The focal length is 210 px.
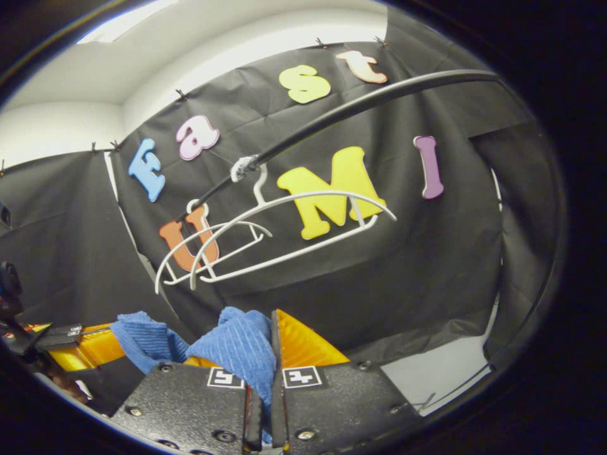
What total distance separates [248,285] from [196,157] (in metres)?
0.716

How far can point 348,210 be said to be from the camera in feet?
2.707

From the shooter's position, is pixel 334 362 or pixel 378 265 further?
pixel 378 265

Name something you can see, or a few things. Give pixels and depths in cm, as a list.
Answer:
- black rail [365, 107]: 17.4 cm

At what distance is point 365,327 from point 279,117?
4.065 ft

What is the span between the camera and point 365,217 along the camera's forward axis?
808mm

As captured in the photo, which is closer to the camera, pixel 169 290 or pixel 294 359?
pixel 294 359

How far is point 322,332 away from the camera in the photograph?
94.6cm

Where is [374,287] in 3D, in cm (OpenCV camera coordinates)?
(35.1, 31.5, 89.5)

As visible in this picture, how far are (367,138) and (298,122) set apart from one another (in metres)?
0.289

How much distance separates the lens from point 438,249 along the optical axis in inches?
32.75

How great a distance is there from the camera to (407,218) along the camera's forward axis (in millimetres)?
796

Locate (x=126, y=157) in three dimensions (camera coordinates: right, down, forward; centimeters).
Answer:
(-96.3, -47.3, 75.1)

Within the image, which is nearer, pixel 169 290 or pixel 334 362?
pixel 334 362

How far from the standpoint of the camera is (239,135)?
75.9 centimetres

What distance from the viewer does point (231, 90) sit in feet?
2.357

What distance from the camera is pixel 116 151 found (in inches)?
29.19

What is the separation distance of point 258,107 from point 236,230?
63.8cm
